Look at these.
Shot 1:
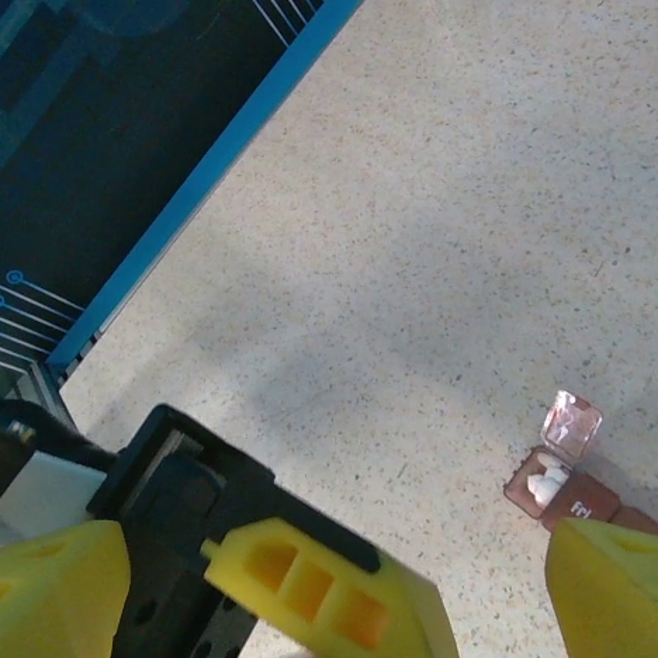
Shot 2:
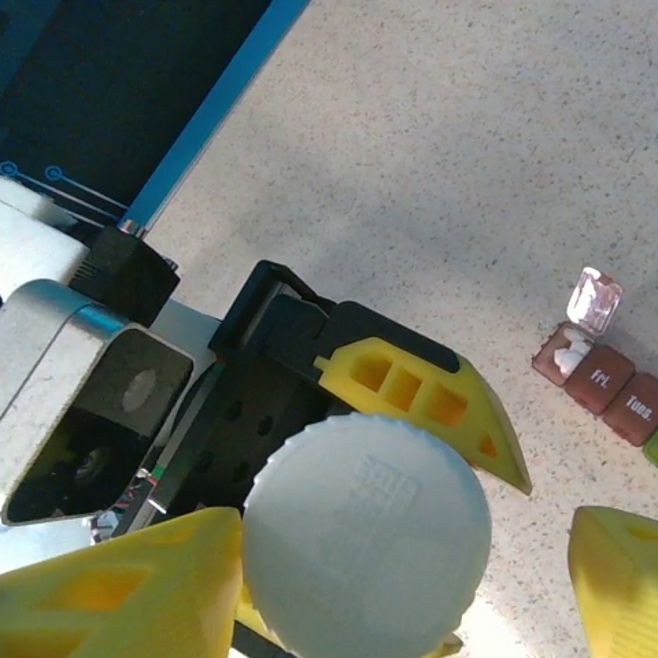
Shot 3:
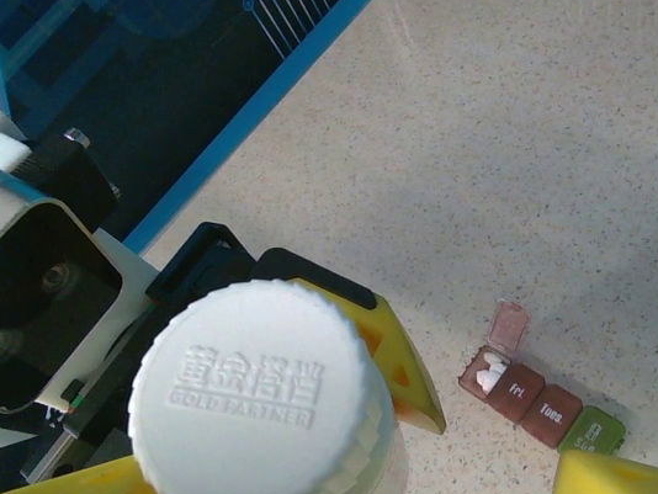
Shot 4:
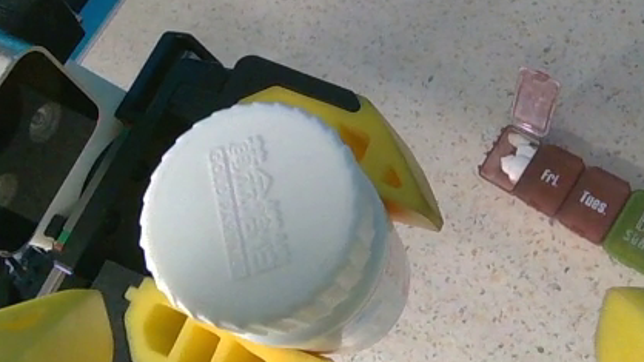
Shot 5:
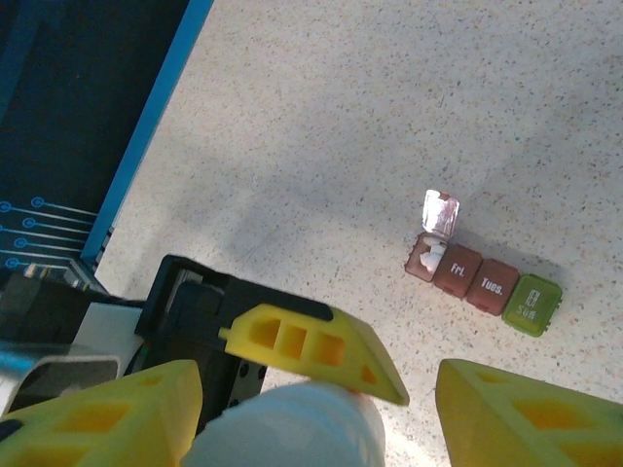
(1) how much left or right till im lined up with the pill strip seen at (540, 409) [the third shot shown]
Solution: right: 12.7 cm
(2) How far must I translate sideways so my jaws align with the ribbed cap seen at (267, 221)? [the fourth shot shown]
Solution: left: 1.4 cm
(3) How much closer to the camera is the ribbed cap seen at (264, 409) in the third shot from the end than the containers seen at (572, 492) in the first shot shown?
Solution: 23.5 cm
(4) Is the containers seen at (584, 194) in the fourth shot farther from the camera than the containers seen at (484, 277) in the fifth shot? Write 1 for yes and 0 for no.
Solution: 1
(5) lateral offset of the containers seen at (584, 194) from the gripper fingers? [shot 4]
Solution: right: 13.7 cm
